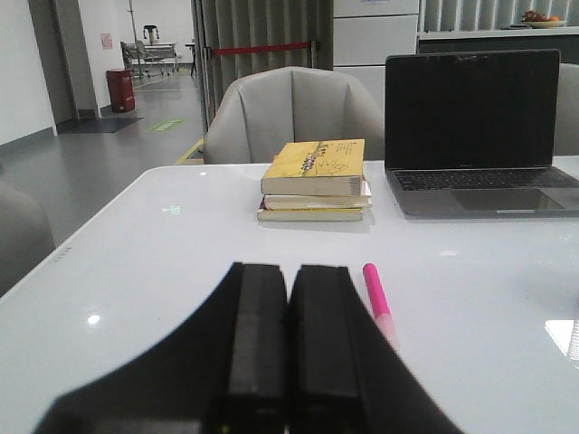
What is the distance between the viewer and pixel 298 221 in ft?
2.128

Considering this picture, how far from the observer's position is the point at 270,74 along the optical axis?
1198mm

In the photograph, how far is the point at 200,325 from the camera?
0.088 m

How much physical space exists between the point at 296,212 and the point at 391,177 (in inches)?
9.04

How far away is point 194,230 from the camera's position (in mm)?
638

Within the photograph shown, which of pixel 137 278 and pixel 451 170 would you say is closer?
pixel 137 278

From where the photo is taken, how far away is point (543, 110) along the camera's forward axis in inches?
31.37

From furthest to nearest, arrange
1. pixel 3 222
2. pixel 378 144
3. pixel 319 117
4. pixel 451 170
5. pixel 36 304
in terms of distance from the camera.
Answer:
pixel 319 117 > pixel 378 144 > pixel 451 170 > pixel 3 222 > pixel 36 304

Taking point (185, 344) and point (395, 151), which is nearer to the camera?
point (185, 344)

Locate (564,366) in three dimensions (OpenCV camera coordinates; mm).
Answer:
(220, 137, 360)

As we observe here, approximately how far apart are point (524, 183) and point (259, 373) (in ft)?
2.511

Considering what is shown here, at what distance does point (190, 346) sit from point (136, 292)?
445 millimetres

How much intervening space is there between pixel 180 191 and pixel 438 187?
0.444 m

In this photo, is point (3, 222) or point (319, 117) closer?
point (3, 222)

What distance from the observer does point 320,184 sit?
633mm

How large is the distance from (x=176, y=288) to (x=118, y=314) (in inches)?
2.58

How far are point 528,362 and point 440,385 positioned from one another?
83mm

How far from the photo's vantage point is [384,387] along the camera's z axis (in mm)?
73

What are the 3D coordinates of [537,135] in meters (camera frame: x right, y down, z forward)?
(0.446, -0.111, 0.807)

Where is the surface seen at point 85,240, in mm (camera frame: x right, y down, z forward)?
(-285, 60, 623)

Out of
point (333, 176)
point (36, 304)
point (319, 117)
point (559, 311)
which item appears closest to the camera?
point (559, 311)

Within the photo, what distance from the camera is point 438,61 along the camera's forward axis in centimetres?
78.8

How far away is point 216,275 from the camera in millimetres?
518
